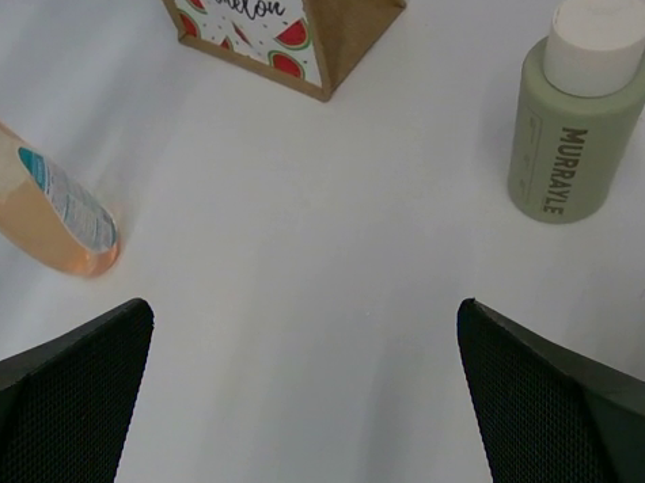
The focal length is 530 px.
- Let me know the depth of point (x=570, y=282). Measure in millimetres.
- 366 mm or so.
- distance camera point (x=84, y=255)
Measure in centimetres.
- 43.6 cm from the camera.
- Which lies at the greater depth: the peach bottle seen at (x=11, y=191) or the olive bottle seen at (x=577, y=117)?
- The peach bottle is more distant.
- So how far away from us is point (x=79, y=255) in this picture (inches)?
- Estimated at 17.0 in.
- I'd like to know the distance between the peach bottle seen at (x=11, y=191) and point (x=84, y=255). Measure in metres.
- 0.086 m
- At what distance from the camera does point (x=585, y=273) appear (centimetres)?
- The camera is 36.6 cm from point (x=585, y=273).
